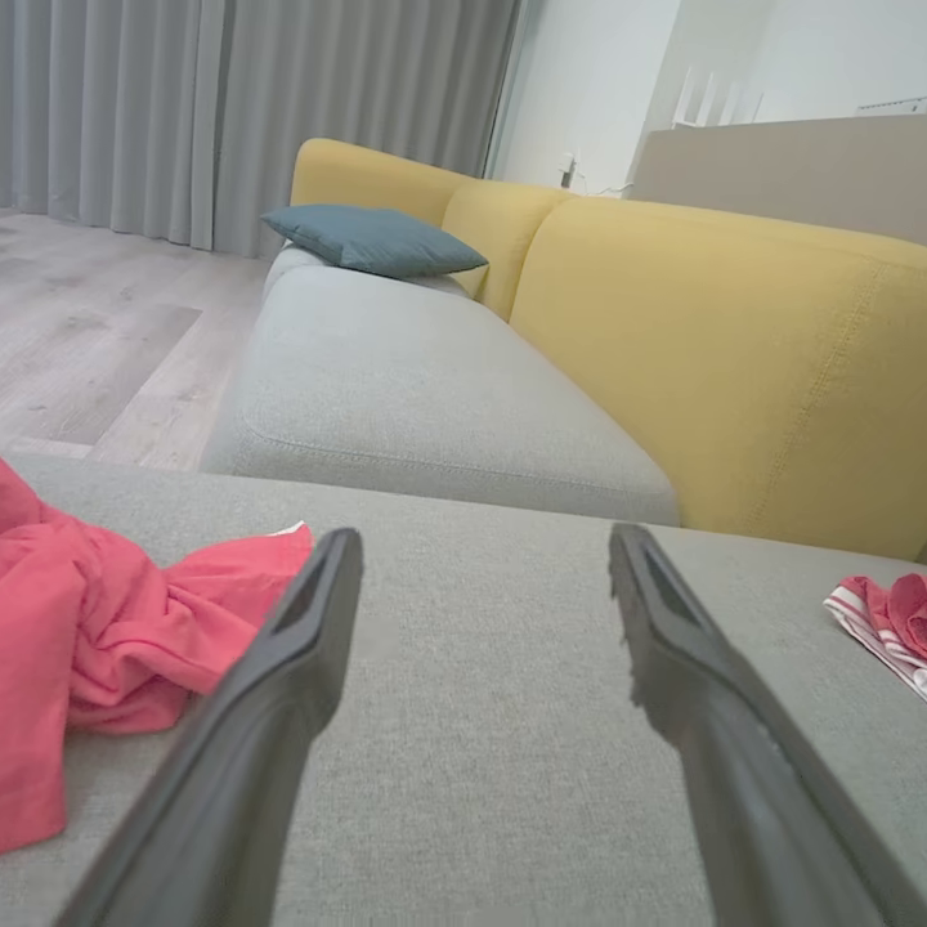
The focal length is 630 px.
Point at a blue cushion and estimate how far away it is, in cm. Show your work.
Pixel: (381, 242)
Endpoints: (269, 226), (483, 256)
Span in pixels = √((483 − 269)² + (256 − 226)²) = 216 px
True span ≈ 61.4 cm
Depth = focal length × true span / span in pixels = 630 × 61.4 / 216 = 179.1 cm
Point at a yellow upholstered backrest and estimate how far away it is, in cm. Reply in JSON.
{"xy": [793, 352], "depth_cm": 70.0}
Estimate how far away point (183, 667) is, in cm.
23.6
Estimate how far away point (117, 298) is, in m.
2.12
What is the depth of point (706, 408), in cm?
82.9
